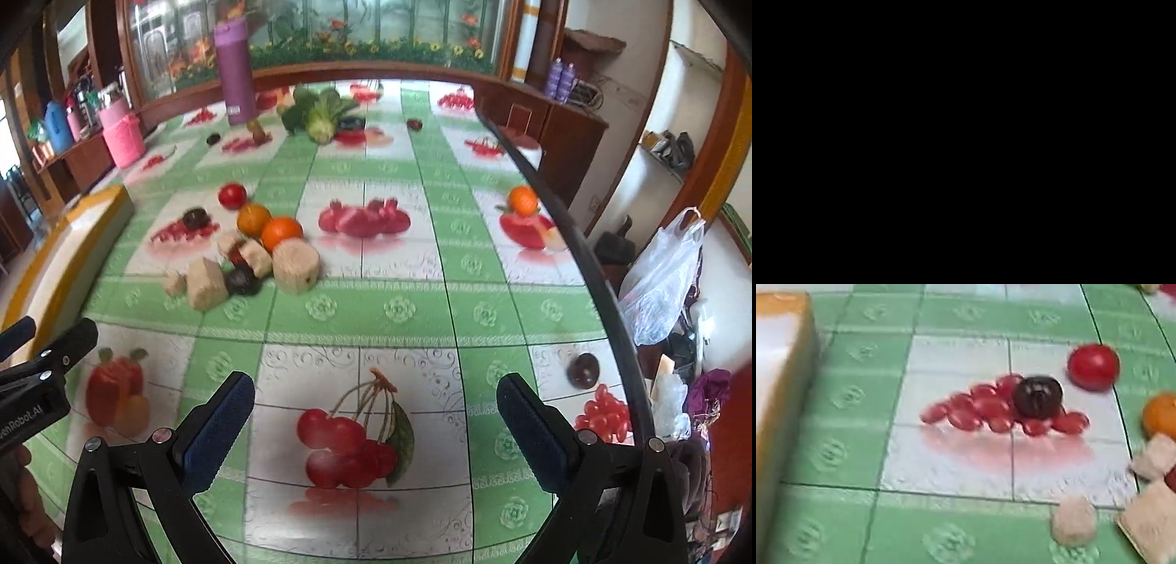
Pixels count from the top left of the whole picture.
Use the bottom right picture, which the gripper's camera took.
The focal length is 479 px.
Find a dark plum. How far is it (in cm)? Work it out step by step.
Position in the image: (1037, 396)
Edge pixels: (1011, 397), (1062, 397)
Size in pixels = 1062 - 1011 = 51 px
Physical size ≈ 2.9 cm
Depth = focal length · physical size / size in pixels = 479 · 2.9 / 51 = 27.2 cm
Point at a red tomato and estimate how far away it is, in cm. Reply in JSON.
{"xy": [1092, 366], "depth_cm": 27.1}
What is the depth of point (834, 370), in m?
0.30
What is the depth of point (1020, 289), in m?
0.38
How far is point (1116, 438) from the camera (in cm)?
26.1
